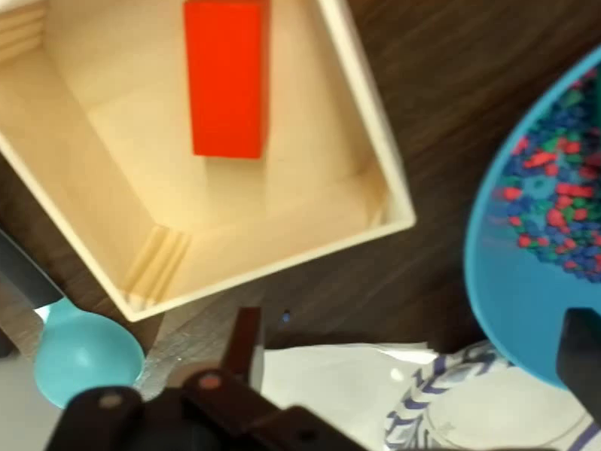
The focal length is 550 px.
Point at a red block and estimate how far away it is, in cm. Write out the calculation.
Pixel: (227, 19)
Endpoints: (188, 76), (268, 76)
Span in the image = 268 − 188 = 80 px
True span ≈ 3.1 cm
Depth = focal length × true span / span in the image = 550 × 3.1 / 80 = 21.3 cm
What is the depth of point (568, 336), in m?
0.154
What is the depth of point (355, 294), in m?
0.307
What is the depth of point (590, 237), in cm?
26.9
